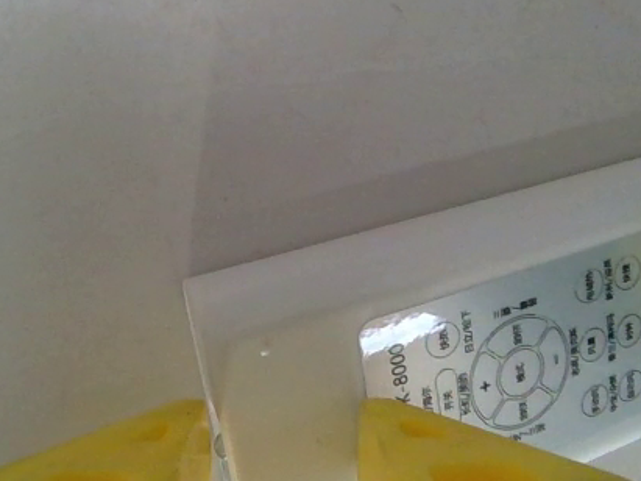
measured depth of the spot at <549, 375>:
109 mm
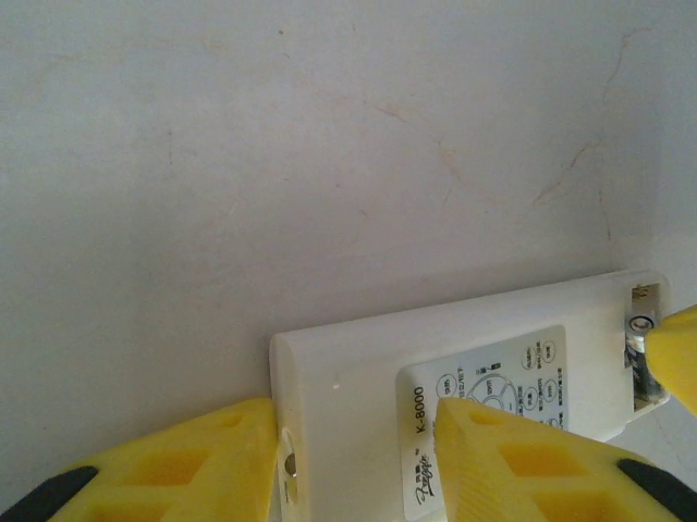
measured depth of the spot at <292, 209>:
96 mm
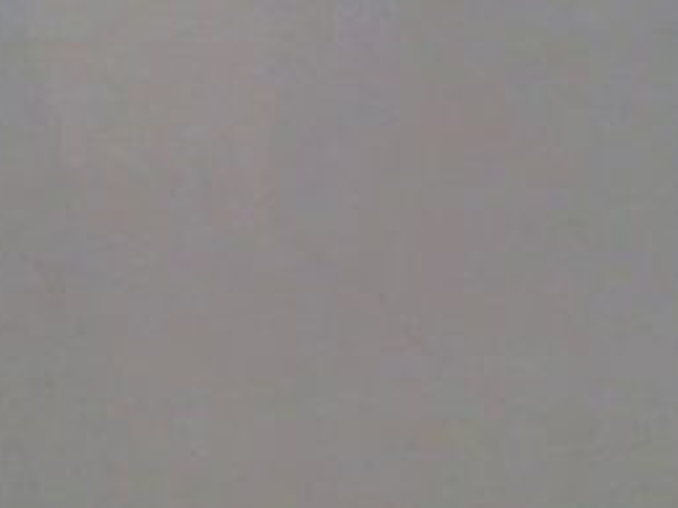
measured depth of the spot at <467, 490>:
169 mm
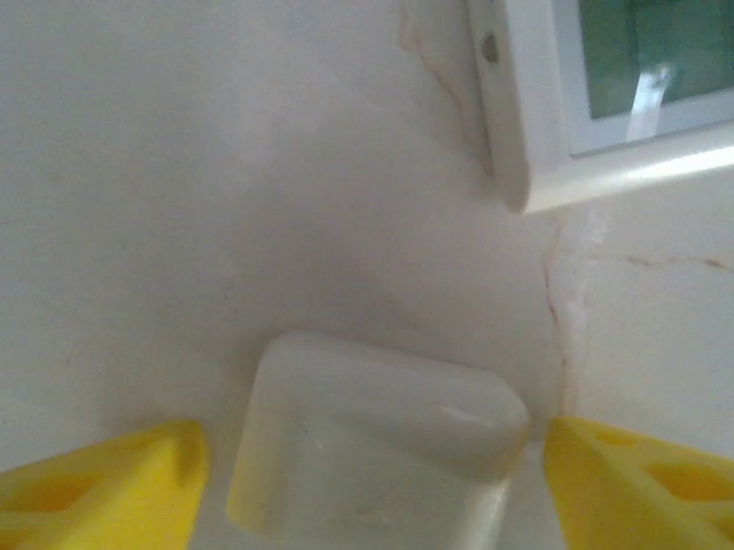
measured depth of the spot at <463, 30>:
78 mm
